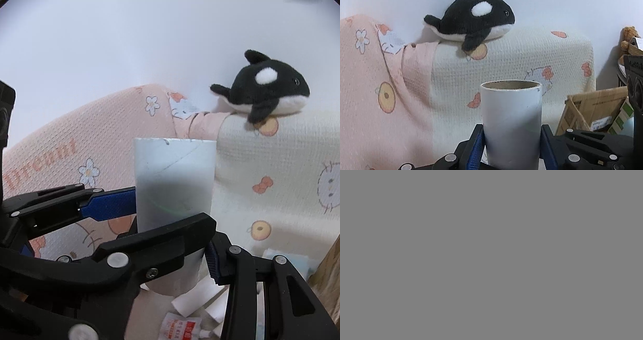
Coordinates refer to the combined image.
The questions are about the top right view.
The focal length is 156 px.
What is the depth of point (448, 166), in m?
0.068
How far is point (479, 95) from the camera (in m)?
0.434
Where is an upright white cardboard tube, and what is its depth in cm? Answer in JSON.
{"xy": [511, 123], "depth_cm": 9.3}
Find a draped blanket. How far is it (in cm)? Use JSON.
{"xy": [518, 62], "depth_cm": 42.0}
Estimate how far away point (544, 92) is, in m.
0.523
